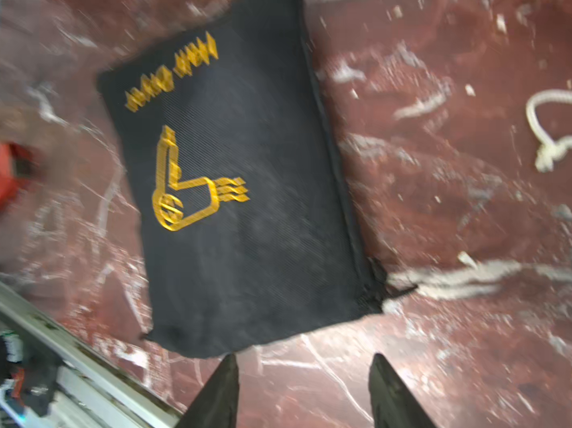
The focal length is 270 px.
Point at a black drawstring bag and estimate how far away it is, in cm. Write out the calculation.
Position in the image: (259, 268)
Opposite edges: (189, 30), (275, 339)
Size in pixels = sqrt((275 - 189)^2 + (339 - 30)^2) = 321 px
Real size: about 20.2 cm
Distance from the camera = focal length * real size / size in pixels = 270 * 20.2 / 321 = 17.0 cm
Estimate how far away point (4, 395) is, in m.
0.39
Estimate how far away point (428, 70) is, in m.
0.18
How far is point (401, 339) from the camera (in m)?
0.18
